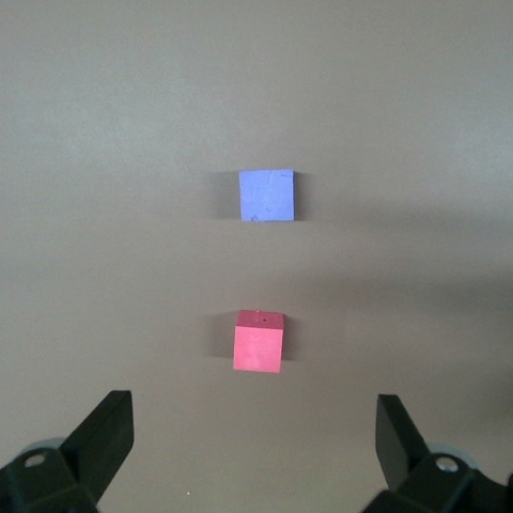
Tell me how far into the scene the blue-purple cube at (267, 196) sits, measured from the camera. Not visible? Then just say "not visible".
roughly 0.478 meters
